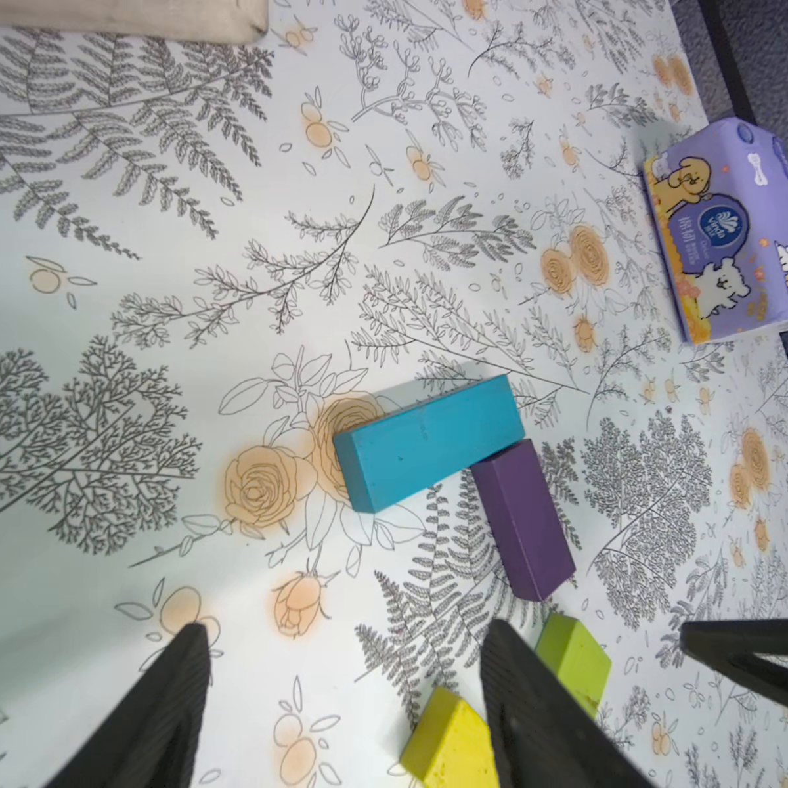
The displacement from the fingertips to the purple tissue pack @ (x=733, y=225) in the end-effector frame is 262 millimeters to the right, 48 millimeters up and 246 millimeters forward.
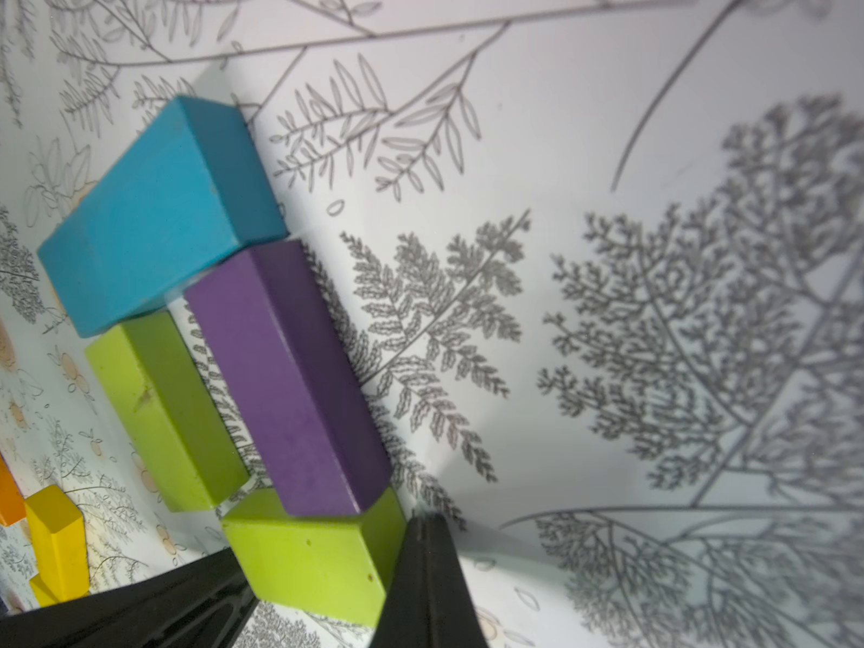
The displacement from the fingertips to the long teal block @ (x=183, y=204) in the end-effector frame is 52 millimeters to the left, 75 millimeters up and 18 millimeters forward.
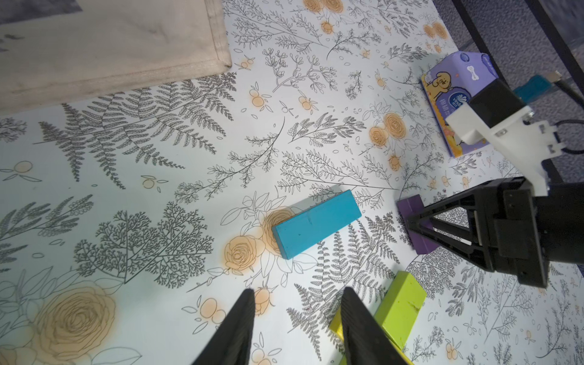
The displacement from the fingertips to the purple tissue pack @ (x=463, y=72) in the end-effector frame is 236 millimeters to the right, 86 millimeters up and 257 millimeters forward.
